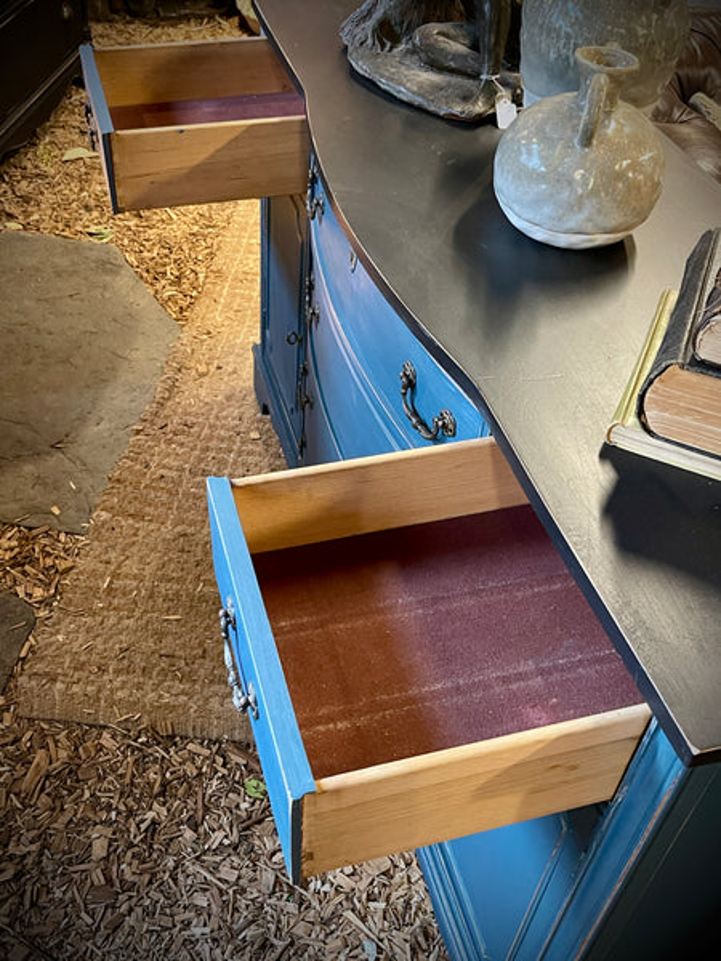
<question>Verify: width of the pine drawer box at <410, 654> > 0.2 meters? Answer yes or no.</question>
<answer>Yes</answer>
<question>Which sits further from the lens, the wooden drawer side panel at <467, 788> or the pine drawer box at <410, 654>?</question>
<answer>pine drawer box</answer>
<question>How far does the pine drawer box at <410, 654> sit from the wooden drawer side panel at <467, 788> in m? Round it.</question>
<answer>0.2</answer>
